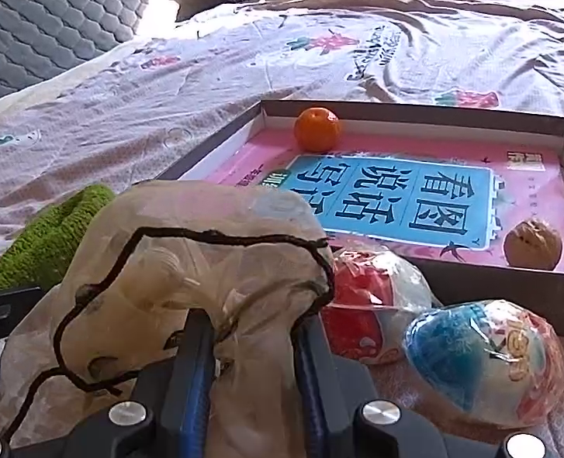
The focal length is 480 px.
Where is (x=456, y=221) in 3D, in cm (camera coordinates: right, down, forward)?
(11.5, -0.4, 29.8)

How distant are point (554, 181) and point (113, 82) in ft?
2.07

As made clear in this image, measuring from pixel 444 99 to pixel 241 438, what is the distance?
1.582 ft

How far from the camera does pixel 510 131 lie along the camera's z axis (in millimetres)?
379

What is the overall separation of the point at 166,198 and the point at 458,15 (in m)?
0.83

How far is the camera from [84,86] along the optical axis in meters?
0.69

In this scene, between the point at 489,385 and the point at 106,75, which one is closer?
the point at 489,385

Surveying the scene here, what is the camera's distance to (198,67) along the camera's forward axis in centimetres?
67.5

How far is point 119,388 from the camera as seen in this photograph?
0.358 feet

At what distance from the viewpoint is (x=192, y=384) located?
83 mm

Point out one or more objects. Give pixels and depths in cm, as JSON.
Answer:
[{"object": "red wrapped snack", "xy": [366, 305], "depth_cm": 18.1}, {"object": "sheer cream pouch", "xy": [184, 270], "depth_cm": 10.5}, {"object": "tangerine", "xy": [317, 129], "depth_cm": 40.6}, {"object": "walnut", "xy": [533, 243], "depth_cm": 22.6}, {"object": "pink book", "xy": [416, 191], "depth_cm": 33.7}, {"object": "blue-and-white wrapped snack", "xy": [486, 359], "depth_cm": 15.1}]

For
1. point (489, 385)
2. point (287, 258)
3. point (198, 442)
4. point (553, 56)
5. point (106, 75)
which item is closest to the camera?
point (198, 442)

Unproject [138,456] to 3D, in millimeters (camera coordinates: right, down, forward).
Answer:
(-23, 38, 70)

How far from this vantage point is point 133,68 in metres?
0.74

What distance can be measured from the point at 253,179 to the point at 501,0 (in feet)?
3.15

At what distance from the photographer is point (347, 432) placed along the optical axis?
0.245 feet

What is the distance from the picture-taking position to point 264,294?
10.2 centimetres

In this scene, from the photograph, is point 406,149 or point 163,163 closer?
point 406,149
